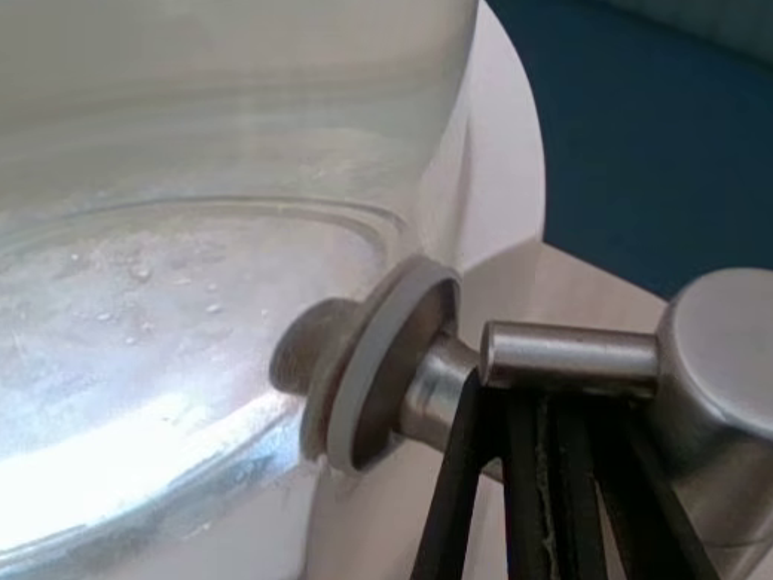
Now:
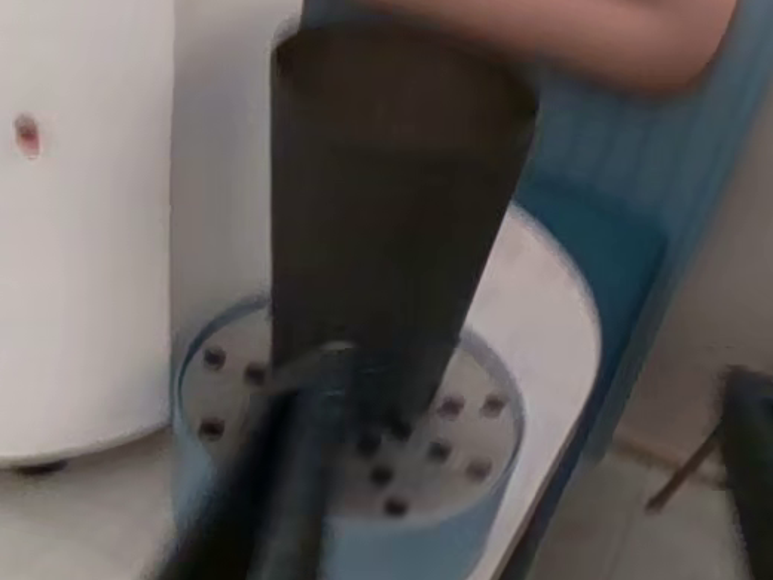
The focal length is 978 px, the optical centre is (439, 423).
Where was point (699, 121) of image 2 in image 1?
out of view
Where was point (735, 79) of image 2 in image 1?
out of view
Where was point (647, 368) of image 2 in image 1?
out of view
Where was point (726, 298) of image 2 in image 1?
out of view
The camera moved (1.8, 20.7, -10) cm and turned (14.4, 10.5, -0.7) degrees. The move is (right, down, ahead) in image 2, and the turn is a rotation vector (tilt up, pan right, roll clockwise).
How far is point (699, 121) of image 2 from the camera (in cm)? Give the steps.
Same point in image 1: out of view, so can't triangulate
Depth by eye ≈ 117.2 cm
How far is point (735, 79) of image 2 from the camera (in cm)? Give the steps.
Same point in image 1: out of view, so can't triangulate
Depth by eye ≈ 113.5 cm
